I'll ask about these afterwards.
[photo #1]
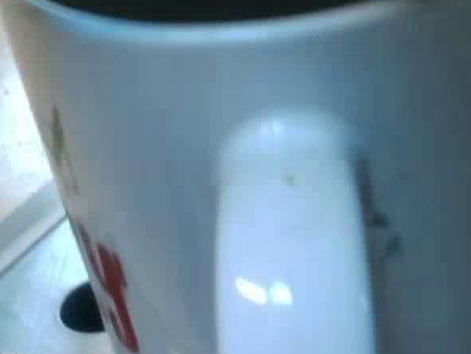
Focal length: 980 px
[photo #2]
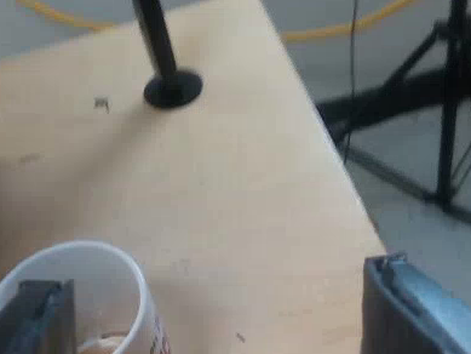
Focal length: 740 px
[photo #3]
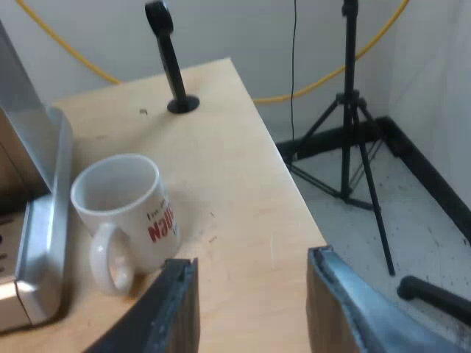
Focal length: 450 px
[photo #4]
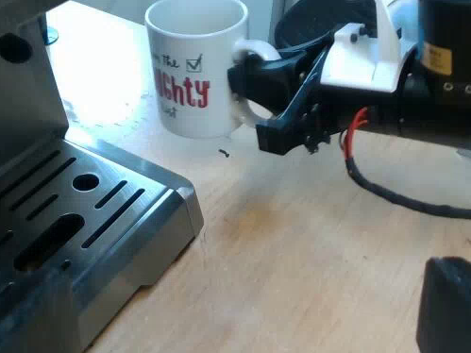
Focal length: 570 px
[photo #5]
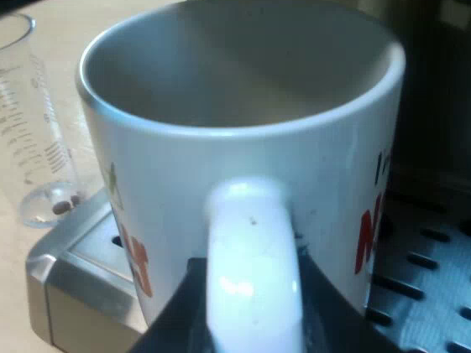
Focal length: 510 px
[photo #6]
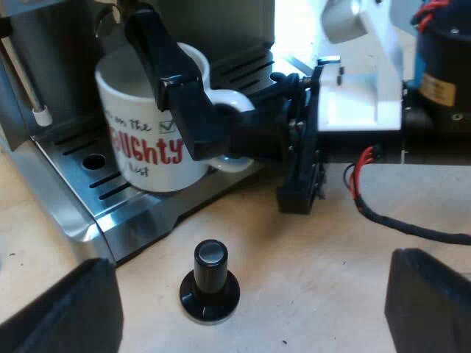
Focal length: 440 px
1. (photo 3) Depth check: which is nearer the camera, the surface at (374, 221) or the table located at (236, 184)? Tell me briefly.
The closer one is the table located at (236, 184).
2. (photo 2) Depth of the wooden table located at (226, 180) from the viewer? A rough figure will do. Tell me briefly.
That's 525 millimeters.
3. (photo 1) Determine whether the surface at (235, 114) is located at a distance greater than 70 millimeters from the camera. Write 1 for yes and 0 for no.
1
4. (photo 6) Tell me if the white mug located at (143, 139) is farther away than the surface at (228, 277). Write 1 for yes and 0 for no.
0
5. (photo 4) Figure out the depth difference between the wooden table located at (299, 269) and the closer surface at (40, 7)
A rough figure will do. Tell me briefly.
About 198 millimeters further away.
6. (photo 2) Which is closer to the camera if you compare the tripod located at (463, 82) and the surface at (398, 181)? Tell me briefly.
Closer: the tripod located at (463, 82)
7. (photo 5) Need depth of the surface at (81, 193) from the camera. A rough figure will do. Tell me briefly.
315 millimeters, roughly.
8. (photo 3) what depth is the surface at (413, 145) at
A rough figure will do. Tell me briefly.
Its depth is about 1548 millimeters.
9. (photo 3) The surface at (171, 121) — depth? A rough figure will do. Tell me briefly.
I'd estimate 643 millimeters.
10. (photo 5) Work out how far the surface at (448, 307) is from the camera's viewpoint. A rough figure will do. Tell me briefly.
177 millimeters or so.
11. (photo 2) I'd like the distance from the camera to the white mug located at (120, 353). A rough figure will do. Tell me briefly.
Looks like 333 millimeters.
